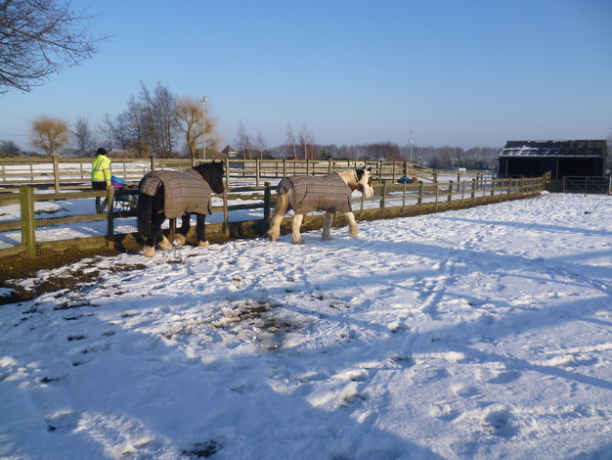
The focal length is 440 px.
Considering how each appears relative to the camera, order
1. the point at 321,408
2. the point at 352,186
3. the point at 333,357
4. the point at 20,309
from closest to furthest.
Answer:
1. the point at 321,408
2. the point at 333,357
3. the point at 20,309
4. the point at 352,186

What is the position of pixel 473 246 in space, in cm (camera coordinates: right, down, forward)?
(328, 32, 864)

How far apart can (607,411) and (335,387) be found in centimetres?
178

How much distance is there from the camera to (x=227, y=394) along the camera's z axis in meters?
3.01

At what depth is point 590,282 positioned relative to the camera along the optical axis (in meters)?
5.99

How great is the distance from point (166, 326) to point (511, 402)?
2977mm

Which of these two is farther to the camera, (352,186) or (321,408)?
(352,186)

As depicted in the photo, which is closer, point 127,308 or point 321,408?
point 321,408

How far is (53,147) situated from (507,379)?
172ft

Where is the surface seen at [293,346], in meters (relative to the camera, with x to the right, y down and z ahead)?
(-0.11, 1.01, 3.82)

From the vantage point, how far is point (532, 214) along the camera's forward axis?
14899 millimetres

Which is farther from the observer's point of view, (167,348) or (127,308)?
(127,308)

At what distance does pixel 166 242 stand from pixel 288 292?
10.3 ft

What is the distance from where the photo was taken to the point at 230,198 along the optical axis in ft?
32.4

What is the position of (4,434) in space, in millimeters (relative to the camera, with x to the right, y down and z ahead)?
(-1747, 1181, 2555)

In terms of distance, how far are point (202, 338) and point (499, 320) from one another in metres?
2.95

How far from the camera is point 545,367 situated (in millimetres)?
3510

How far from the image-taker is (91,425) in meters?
2.66

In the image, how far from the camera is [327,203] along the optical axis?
8078 millimetres

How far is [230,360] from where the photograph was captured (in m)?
3.53

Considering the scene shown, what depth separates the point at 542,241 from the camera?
9.32m

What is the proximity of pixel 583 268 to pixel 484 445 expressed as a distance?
17.6 ft

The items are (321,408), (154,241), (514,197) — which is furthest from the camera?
(514,197)
